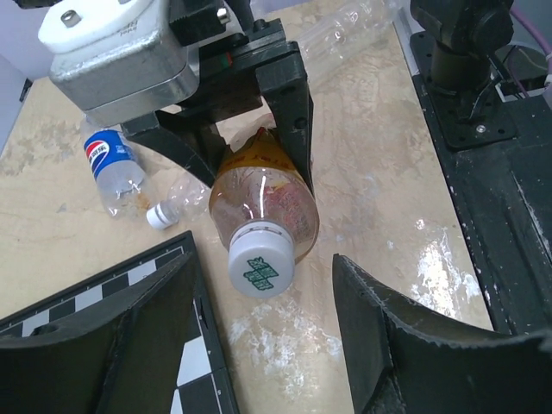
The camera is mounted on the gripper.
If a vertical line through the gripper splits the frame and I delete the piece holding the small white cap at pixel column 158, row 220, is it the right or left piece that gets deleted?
left
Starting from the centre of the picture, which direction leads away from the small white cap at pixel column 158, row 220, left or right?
right
